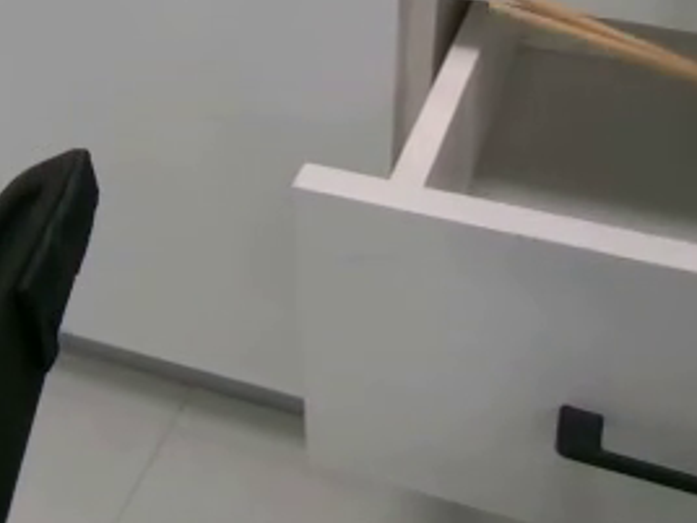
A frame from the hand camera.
depth at pixel (659, 339): 0.364 m
measured depth of pixel (430, 513): 0.812 m
camera depth of pixel (542, 467): 0.447 m
camera-to-pixel (628, 271) distance: 0.347 m
pixel (154, 136) observed depth: 0.636 m
pixel (620, 425) depth from viewpoint: 0.407 m
camera-to-pixel (248, 201) distance: 0.651 m
